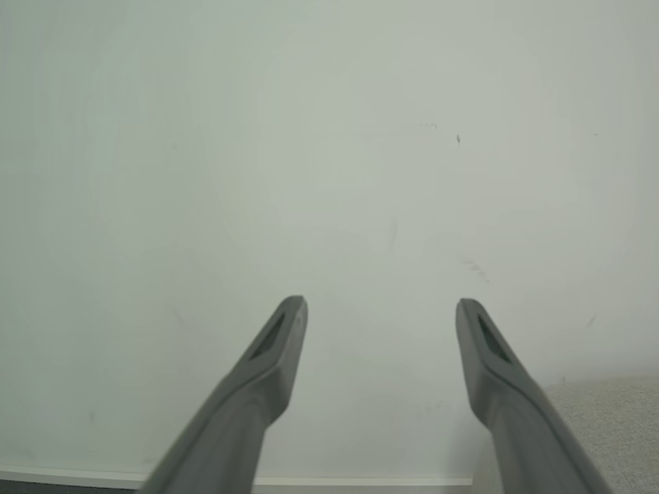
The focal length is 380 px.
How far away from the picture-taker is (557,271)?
1.508 feet

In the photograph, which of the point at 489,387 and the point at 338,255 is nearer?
the point at 489,387

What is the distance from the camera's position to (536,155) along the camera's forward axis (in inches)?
17.14

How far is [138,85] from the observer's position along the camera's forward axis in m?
0.518

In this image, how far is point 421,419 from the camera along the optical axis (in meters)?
0.554

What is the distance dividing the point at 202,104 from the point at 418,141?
0.268 m

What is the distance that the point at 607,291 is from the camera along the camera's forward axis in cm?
45.1

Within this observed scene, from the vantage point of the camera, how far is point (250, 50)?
48.0 centimetres

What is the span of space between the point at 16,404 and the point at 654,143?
3.450ft

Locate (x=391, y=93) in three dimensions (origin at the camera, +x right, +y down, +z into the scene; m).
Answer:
(0.073, -0.179, 0.457)

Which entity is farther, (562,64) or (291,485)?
(291,485)

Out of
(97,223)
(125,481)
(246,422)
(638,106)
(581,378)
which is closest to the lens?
(246,422)

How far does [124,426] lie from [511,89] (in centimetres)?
78.0

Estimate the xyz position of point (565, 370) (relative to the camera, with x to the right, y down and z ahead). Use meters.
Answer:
(0.337, 0.177, 0.489)

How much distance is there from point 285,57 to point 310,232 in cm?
20.7

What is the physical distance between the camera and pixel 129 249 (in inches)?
22.69

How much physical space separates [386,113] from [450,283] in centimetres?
22.9

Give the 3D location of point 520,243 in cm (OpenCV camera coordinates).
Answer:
(24.5, -0.6, 46.2)

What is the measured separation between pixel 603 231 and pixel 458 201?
0.618 ft

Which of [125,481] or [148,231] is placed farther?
[125,481]

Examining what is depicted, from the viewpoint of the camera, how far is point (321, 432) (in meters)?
0.595

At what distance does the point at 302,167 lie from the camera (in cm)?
49.9

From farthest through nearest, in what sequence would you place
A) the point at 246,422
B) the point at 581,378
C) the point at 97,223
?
1. the point at 97,223
2. the point at 581,378
3. the point at 246,422
